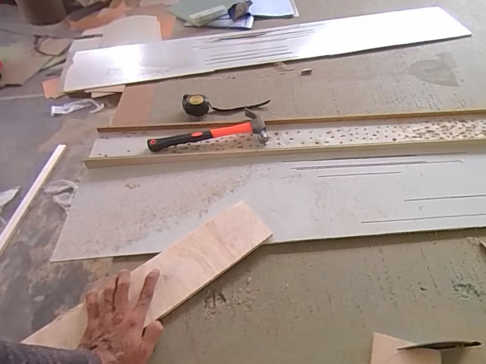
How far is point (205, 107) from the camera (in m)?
0.877
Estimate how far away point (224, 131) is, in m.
0.807
